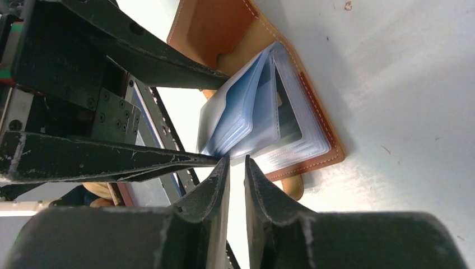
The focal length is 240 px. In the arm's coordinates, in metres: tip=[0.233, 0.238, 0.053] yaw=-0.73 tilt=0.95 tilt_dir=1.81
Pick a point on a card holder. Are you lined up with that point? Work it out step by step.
Card holder: at (222, 32)
Where the gripper would land if lowered straight down: (265, 149)
Offset right in the picture ≈ -0.052 m
Offset up in the picture ≈ 0.073 m
Picture right, in the arm's axes = (cos(yaw), sin(yaw)) = (cos(-0.73), sin(-0.73)) = (0.745, -0.667)
Picture up, in the arm's axes = (-sin(yaw), cos(yaw)) = (0.667, 0.745)
Move = offset right × picture right + offset up × picture up = -0.052 × (0.745, -0.667) + 0.073 × (0.667, 0.745) = (0.010, 0.089) m
Target = tip + move = (0.233, 0.238) + (0.010, 0.089) = (0.243, 0.327) m
Length of the move = √(0.010² + 0.089²) = 0.090 m
Lined up (within 0.02 m)? 0.090 ≥ 0.02, so no
